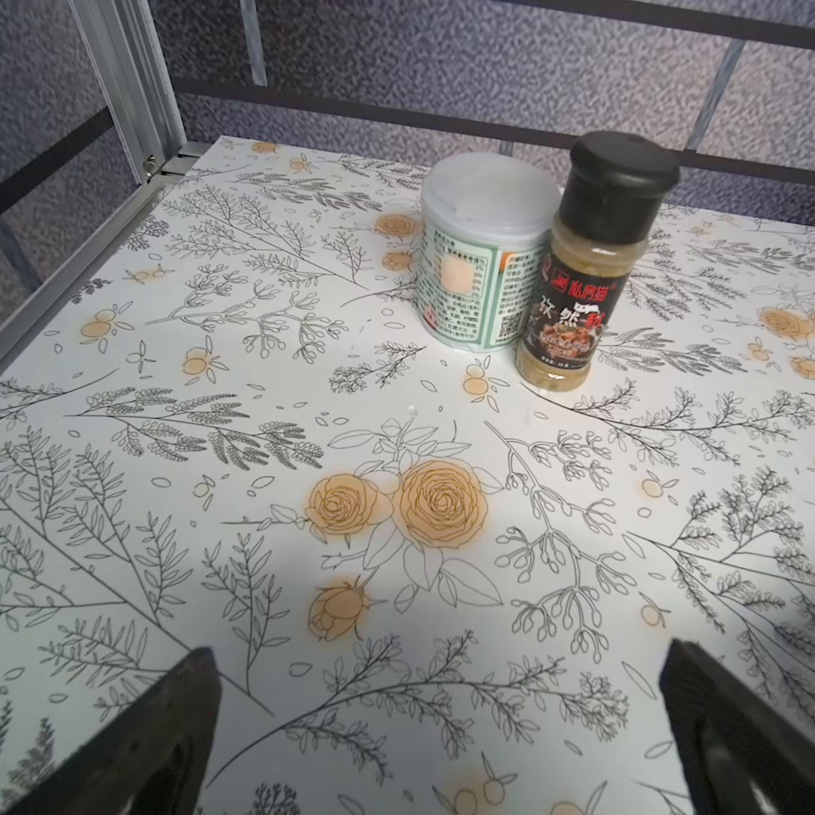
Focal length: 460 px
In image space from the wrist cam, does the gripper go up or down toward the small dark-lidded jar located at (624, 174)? up
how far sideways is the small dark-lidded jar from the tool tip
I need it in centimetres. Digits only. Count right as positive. +6.5
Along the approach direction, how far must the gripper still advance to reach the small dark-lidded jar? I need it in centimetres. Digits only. 11.5
